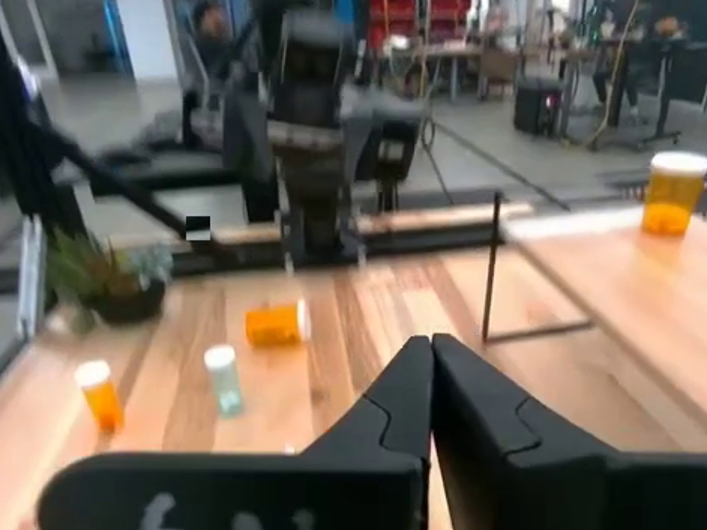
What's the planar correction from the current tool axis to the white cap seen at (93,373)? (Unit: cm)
It's 27.2 centimeters to the left and 18.0 centimeters down.
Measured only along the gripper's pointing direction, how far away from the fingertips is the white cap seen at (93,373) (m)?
0.275 meters ahead.
